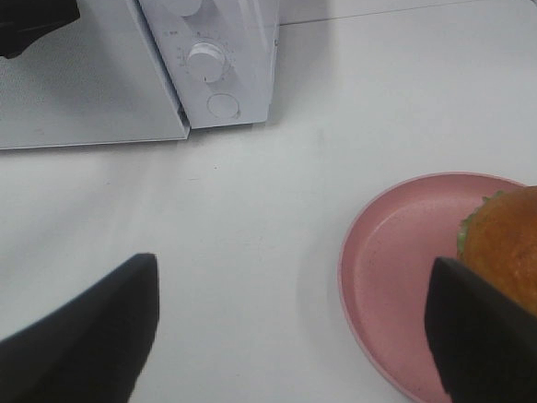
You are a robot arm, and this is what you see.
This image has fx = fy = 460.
> how far to the round pink plate at (386, 268) from the fingertips
approx 280 mm
